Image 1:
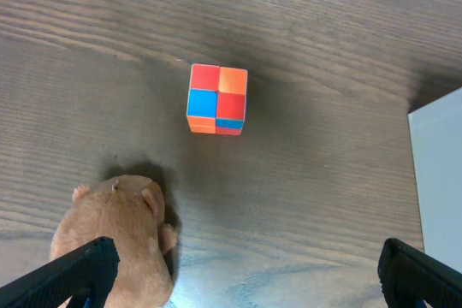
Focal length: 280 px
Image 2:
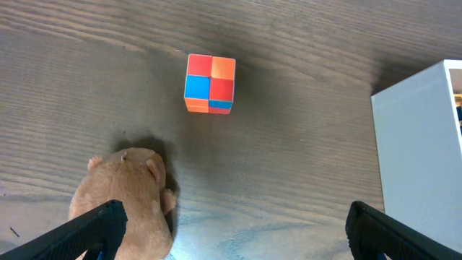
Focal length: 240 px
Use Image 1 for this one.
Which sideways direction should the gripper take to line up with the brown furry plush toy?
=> Left
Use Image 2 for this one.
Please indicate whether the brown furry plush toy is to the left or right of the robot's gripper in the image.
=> Left
